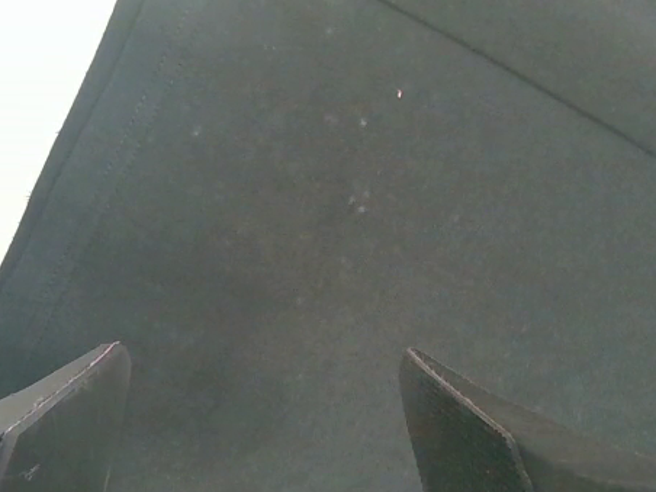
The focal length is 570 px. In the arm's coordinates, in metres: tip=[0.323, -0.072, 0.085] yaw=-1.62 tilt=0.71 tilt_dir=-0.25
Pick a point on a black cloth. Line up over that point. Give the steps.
Black cloth: at (302, 182)
Where the gripper would land: (230, 306)
Gap right in the picture ≈ 0.027 m
Gap up in the picture ≈ 0.047 m
Picture right, in the arm's axes = (cos(yaw), sin(yaw)) = (cos(-1.62), sin(-1.62)) = (-0.049, -0.999)
Picture up, in the arm's axes = (-sin(yaw), cos(yaw)) = (0.999, -0.049)
Move = gap right × picture right + gap up × picture up = 0.027 × (-0.049, -0.999) + 0.047 × (0.999, -0.049) = (0.046, -0.029) m
Target = tip + move = (0.323, -0.072) + (0.046, -0.029) = (0.369, -0.101) m
Length of the move = √(0.046² + (-0.029)²) = 0.054 m
Lined up already (within 0.02 m)? 0.054 ≥ 0.02, so no
